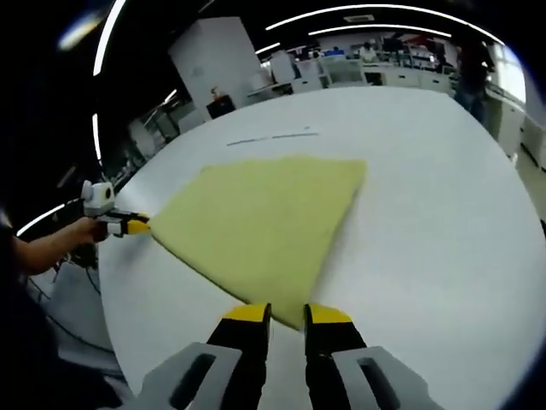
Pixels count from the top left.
Between the spot at pixel [166, 140] and the spot at pixel [421, 199], the one that comes first in depth is the spot at pixel [421, 199].
Taking the spot at pixel [258, 183] as the reference, the spot at pixel [269, 96] is farther away by 2.27 m.
The depth at the spot at pixel [294, 276] is 0.15 m.
From the viewpoint of this photo, the spot at pixel [337, 168] is 0.23 m away.
From the look of it, the spot at pixel [377, 175] is 0.20 m from the camera.
